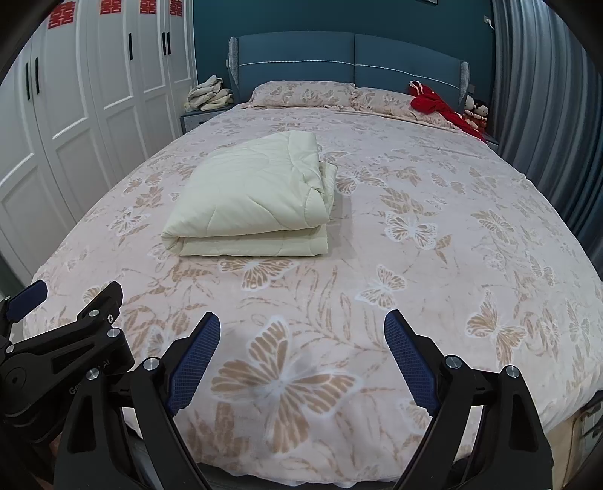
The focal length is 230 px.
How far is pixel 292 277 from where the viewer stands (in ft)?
1.069

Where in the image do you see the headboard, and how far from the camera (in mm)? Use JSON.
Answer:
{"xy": [350, 57], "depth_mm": 1269}

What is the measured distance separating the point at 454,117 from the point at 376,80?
627mm

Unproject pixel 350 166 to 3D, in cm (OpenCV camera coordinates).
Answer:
(12.9, -23.4, 59.3)

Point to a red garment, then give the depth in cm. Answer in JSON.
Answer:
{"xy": [433, 104], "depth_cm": 111.5}

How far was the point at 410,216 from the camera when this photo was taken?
0.433 metres

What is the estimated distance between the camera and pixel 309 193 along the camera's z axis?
298mm

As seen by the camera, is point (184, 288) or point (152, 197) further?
point (152, 197)

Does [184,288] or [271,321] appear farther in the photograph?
[184,288]

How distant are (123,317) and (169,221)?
0.537ft

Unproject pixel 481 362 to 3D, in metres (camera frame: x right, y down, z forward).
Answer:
(0.230, 0.140, 0.212)

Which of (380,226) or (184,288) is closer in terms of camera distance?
(184,288)

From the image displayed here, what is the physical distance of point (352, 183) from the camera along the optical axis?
1.718 ft

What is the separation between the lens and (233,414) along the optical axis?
0.634ft

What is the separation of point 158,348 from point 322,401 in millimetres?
207

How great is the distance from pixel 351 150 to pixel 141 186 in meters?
0.658

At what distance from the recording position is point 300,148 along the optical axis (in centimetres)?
39.7

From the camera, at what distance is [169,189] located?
522 millimetres

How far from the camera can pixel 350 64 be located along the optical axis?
1.303m
